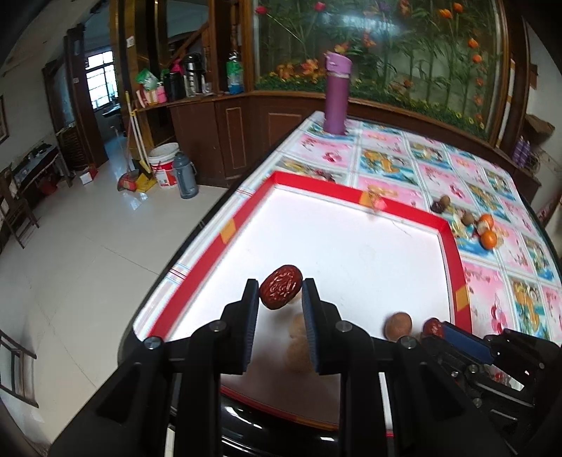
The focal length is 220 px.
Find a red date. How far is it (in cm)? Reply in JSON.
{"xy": [280, 288], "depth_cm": 11.2}
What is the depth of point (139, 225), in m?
1.382
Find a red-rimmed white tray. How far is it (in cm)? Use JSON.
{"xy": [379, 264], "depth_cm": 21.3}
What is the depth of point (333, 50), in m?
0.930
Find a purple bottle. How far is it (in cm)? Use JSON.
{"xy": [338, 65], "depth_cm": 38.8}
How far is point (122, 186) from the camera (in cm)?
172.6
